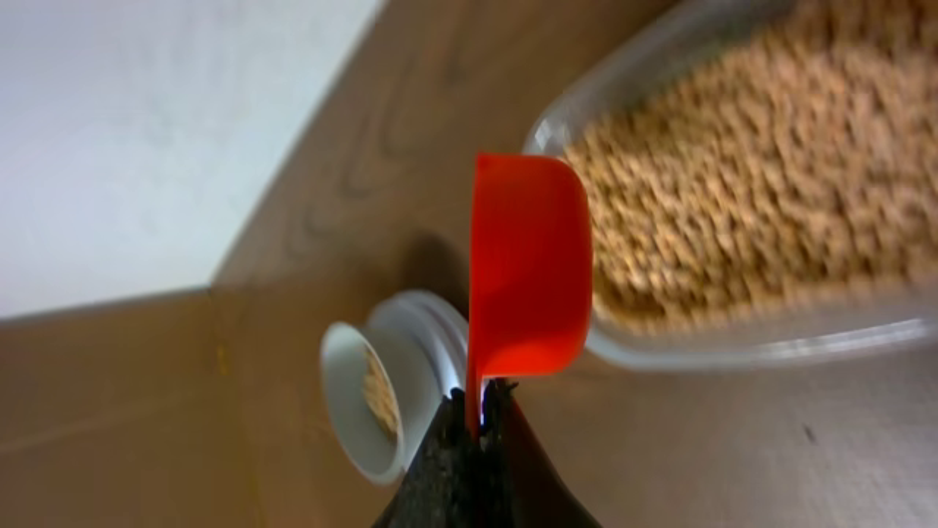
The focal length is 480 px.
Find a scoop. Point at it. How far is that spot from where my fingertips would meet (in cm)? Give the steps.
Where the fingertips would meet: pixel (463, 436), depth ~ 9.5 cm
Scoop: pixel (532, 247), depth ~ 9.8 cm
Ahead = object depth - fingertip depth = 9.8 - 9.5 = 0.3 cm
Right of the fingertips ~ 1.4 cm
Down from the fingertips ~ -3.8 cm
Distance = sqrt(ahead**2 + right**2 + down**2) = sqrt(0.3**2 + 1.4**2 + (-3.8)**2) = 4.1 cm
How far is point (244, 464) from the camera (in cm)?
99.2
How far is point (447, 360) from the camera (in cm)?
34.5
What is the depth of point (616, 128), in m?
0.20
